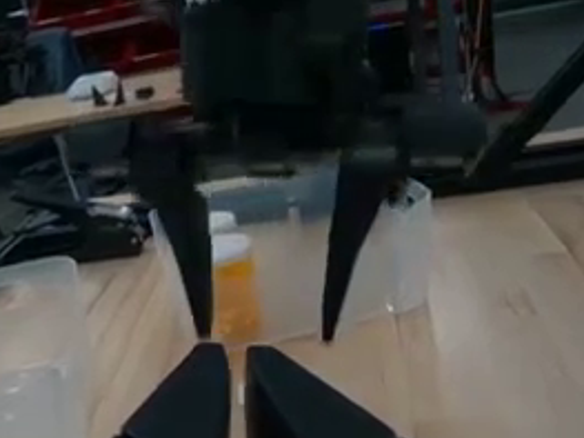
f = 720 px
From the camera, how far is the spot at pixel x=518, y=210?
(a) 1333 mm
(b) 717 mm
b
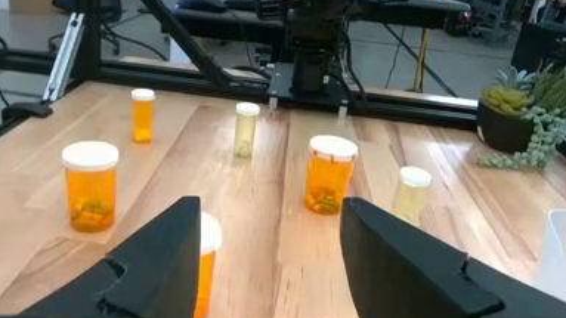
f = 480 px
From the camera, how far is the spot at pixel x=195, y=190?
(a) 284 mm
(b) 1345 mm
(c) 477 mm
(d) 801 mm
c
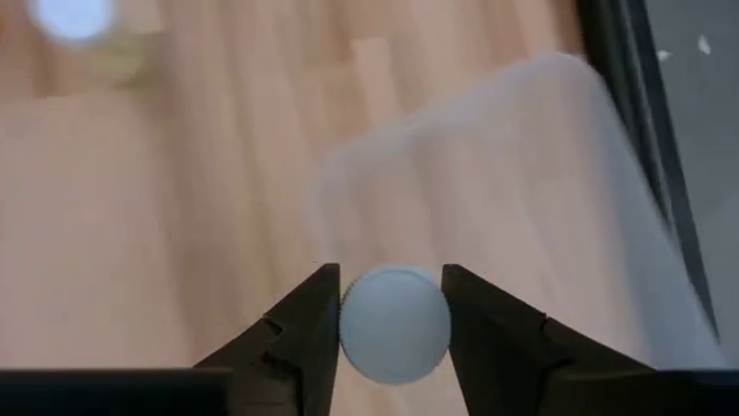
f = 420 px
From the camera, how far is the spot at pixel x=269, y=0?
(a) 232 mm
(b) 118 mm
a
